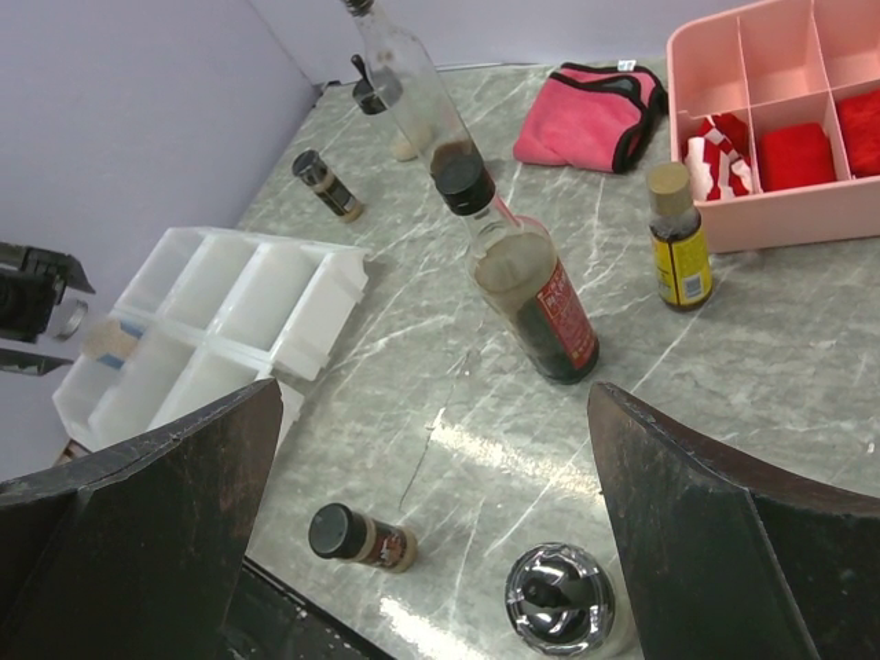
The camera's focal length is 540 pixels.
What lateral offset do the fingertips have to make up to be aligned with the small yellow bottle @ <677, 223>? A rough figure will do.

My estimate is 7 inches right.

Sideways move to line up with the small black-lidded spice jar @ <347, 535>, please. A rough figure will do.

Around 3 inches left.

How far do I need to slide sideways to line up with the red label @ <557, 299>? A rough figure will do.

Roughly 3 inches right.

